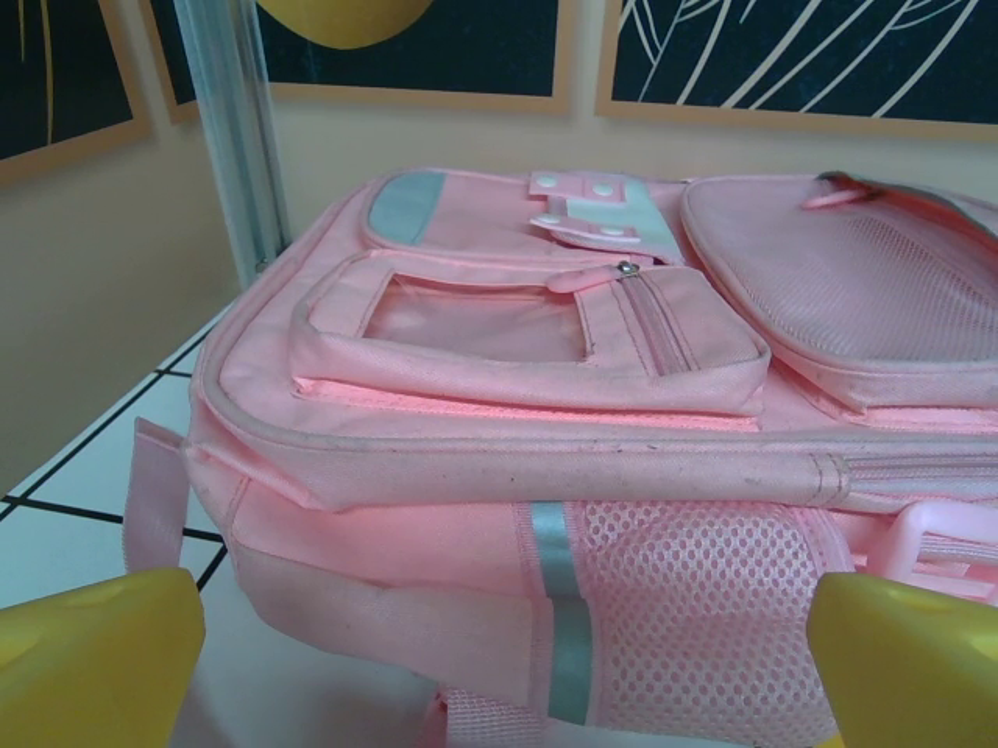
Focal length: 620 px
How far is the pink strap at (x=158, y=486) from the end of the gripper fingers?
8.3 inches
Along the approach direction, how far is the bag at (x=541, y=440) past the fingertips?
2.9 inches
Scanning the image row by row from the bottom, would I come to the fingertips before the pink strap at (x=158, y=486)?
yes
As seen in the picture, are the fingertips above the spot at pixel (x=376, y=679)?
yes
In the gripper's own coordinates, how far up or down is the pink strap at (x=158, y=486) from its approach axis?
3.1 inches down
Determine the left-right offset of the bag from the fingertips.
0.4 inches right
